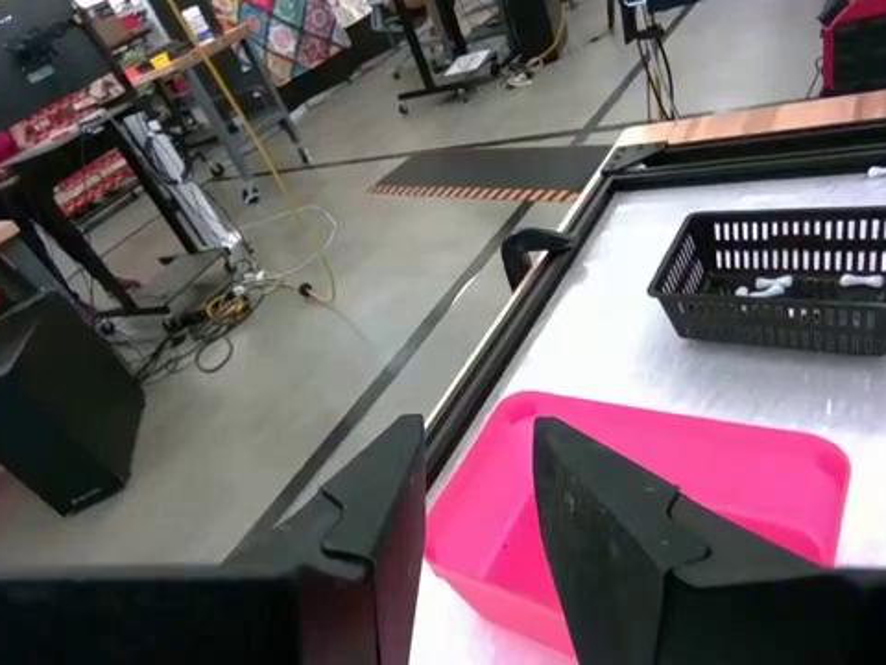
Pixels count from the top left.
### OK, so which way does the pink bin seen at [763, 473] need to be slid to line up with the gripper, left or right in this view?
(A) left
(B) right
(A) left

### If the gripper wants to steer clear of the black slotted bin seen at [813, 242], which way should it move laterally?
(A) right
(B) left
(B) left

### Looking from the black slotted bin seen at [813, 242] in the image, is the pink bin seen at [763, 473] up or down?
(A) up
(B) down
(B) down

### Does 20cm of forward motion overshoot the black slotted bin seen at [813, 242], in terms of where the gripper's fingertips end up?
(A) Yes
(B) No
(B) No

